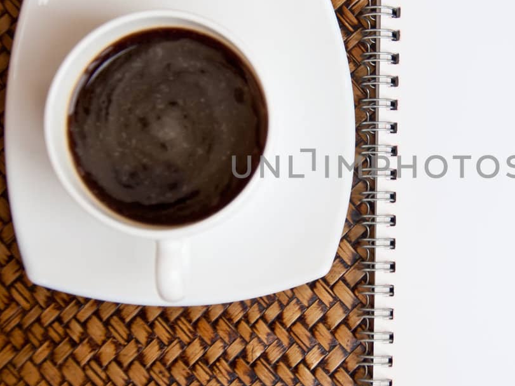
the white square saucer located at <295, 115> distance from the metal spiral binding located at <376, 149>: 0.03 m
the cup handle located at <171, 268> distance from the black coffee located at <166, 125>: 0.05 m
point <251, 137> distance from the white coffee cup located at <67, 165>: 0.06 m
point <101, 243> distance from point <418, 334>: 0.12 m
